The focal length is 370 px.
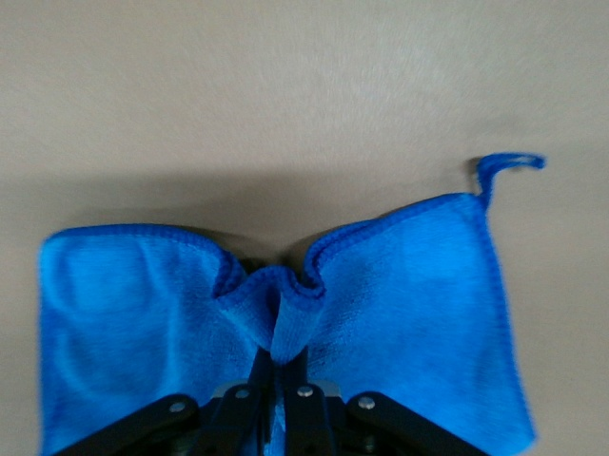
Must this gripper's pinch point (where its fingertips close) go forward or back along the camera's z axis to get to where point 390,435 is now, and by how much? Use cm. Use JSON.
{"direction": "back", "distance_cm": 6.8}

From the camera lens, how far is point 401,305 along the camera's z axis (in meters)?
0.172

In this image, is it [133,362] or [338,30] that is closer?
[338,30]

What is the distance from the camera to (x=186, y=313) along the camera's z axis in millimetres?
170

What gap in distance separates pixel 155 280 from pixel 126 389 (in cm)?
5.8

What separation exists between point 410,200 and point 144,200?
12.0cm

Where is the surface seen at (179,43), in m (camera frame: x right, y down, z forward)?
(-0.052, -0.076, 0.150)

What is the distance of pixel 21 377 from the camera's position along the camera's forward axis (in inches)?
7.32

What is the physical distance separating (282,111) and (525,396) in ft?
0.624

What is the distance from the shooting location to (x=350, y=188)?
16.5 centimetres

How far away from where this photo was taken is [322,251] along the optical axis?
0.530 feet

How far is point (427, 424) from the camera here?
10.0cm

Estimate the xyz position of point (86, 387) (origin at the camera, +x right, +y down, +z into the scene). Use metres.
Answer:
(-0.107, 0.076, 0.176)

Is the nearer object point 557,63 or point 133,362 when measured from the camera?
point 557,63

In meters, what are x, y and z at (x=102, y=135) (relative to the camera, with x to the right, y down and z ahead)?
(-0.089, -0.041, 0.158)

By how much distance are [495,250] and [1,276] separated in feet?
0.767

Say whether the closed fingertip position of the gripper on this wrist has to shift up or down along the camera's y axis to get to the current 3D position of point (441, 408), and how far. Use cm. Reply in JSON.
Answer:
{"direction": "down", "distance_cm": 2.9}

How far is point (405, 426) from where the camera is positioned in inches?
3.88

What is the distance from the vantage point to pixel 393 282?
0.169m

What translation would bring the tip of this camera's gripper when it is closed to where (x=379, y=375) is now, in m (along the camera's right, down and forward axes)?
(0.045, 0.010, 0.011)

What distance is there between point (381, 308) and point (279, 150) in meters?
0.085

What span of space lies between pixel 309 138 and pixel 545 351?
159mm

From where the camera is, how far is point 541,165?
16.3cm

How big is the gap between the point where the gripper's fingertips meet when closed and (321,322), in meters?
0.025
